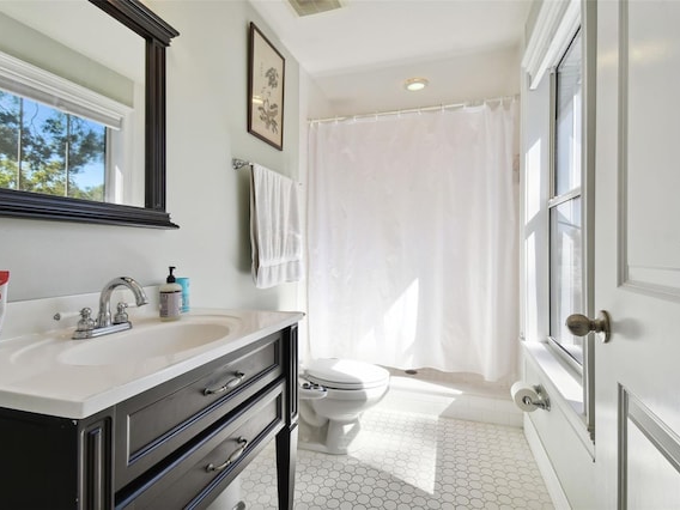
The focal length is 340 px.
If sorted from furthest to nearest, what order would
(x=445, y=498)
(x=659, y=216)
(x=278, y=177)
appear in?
(x=278, y=177) → (x=445, y=498) → (x=659, y=216)

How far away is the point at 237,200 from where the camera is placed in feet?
5.50

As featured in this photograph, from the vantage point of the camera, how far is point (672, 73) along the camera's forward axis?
43 cm

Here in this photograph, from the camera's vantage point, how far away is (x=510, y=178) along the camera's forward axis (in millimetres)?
1993

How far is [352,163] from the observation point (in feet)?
7.78

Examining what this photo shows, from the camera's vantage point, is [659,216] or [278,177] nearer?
[659,216]

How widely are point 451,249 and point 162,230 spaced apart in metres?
1.61

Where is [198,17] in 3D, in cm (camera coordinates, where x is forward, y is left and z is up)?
(142, 57, 97)

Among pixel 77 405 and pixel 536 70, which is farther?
pixel 536 70

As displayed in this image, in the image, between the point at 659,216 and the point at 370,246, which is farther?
the point at 370,246

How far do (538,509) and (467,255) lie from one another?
1.28 meters

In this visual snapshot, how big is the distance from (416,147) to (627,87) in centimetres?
172

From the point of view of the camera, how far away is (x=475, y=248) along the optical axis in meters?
2.08

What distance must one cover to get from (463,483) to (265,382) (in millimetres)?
1104

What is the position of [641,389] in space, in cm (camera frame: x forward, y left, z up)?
(51, -47, -21)

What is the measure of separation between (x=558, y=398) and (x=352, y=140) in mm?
1904

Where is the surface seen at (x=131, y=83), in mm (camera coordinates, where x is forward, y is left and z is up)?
(1138, 671, 554)

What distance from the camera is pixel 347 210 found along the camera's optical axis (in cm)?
238

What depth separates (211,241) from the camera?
4.94 ft

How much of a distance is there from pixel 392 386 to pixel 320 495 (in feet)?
2.94

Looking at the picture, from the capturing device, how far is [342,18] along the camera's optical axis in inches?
72.6

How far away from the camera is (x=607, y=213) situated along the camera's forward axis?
649 mm

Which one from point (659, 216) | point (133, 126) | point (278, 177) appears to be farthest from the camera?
point (278, 177)
